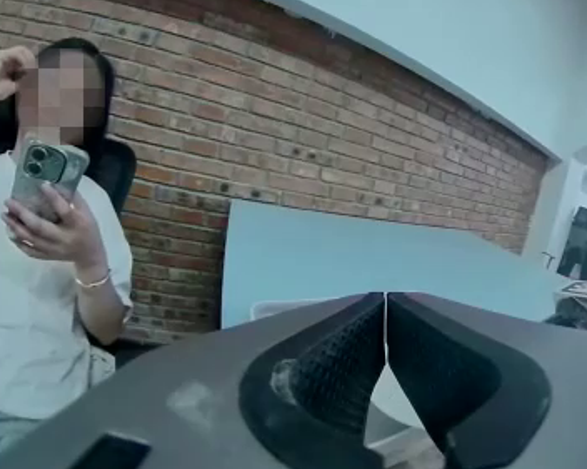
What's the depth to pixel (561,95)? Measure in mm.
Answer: The camera is 894 mm from pixel (561,95).
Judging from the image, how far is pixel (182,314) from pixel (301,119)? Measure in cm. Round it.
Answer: I get 89 cm.
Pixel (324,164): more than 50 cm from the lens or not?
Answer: Yes.
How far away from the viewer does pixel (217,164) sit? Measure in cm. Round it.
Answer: Maybe 87 cm.
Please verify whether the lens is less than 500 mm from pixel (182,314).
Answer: No.
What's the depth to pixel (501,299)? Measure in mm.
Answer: It's 511 mm away.
